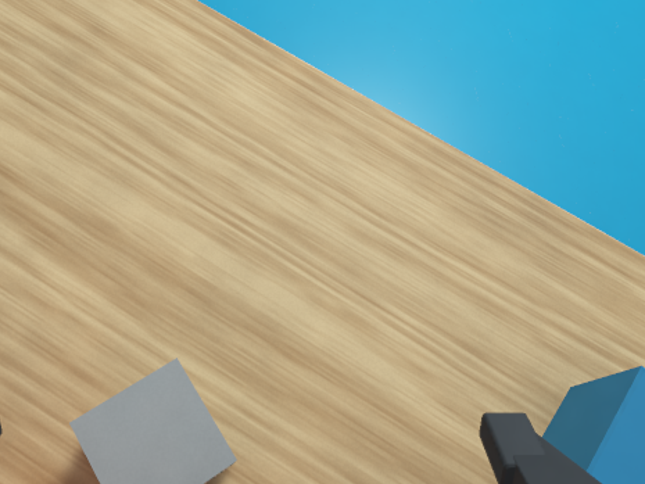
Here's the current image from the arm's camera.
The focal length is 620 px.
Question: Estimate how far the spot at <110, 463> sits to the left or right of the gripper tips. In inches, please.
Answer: Left 1.7 in

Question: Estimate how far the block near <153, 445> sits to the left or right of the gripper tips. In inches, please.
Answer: Left 1.2 in

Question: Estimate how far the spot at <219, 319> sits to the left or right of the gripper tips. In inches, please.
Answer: Left 0.7 in

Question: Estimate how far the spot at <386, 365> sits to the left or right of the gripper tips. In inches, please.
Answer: Right 1.9 in

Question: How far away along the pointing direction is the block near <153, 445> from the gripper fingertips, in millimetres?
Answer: 38 mm

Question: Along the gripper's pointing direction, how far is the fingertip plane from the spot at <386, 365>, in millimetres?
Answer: 96 mm

